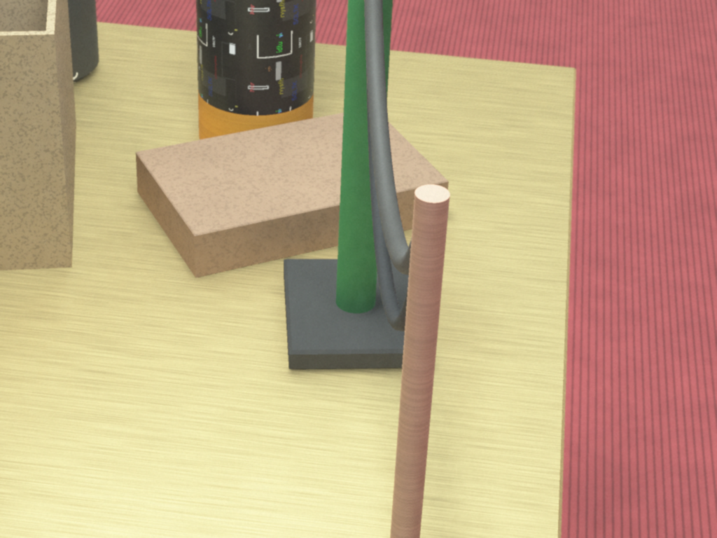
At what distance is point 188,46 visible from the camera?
1.299 m

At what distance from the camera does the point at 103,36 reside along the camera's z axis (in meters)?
1.309

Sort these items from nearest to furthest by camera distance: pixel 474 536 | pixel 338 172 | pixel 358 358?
pixel 474 536 < pixel 358 358 < pixel 338 172

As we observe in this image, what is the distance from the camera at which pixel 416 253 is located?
1.978ft

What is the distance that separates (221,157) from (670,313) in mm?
1403

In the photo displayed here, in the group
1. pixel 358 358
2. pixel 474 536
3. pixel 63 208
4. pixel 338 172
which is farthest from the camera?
pixel 338 172

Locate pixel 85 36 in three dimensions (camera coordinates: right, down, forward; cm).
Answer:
(-21.9, -18.7, 121.6)

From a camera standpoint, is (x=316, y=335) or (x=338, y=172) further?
(x=338, y=172)

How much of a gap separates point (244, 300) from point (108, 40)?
1.329 ft

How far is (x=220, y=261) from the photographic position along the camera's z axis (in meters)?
1.009

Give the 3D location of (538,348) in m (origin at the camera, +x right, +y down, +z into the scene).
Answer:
(0.114, 0.050, 0.959)

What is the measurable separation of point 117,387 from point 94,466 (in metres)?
0.071

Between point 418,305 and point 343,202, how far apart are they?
0.309 m

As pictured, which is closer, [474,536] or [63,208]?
[474,536]

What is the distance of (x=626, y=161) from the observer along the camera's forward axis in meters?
2.735

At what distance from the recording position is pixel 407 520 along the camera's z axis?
2.233 ft

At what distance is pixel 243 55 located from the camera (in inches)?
42.90

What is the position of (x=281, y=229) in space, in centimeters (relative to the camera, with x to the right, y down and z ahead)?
(-5.2, -2.7, 101.8)

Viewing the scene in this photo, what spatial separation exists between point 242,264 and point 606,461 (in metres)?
1.138

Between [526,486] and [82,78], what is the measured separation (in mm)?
571

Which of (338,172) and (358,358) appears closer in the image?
(358,358)

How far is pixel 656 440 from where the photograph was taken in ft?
6.850

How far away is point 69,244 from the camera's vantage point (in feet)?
3.288
